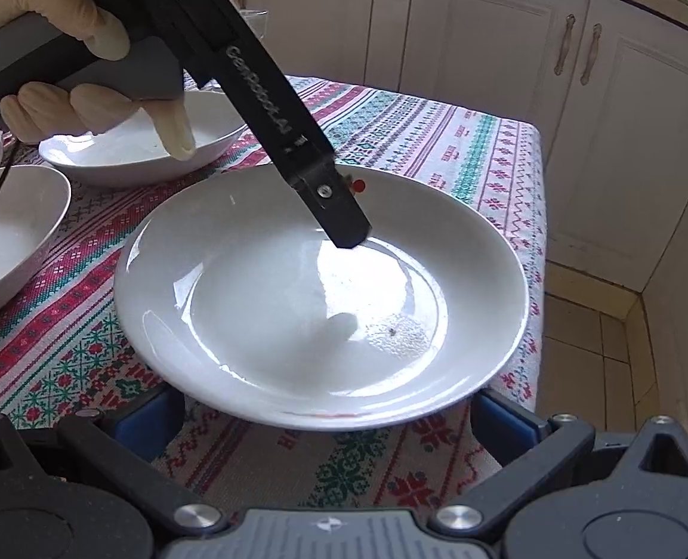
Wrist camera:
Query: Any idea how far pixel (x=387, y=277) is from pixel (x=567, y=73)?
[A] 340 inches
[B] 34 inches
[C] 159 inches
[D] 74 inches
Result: B
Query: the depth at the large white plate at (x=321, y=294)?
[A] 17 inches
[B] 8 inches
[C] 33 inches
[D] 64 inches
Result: B
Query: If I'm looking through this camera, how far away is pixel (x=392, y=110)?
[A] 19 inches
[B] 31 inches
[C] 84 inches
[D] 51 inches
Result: A
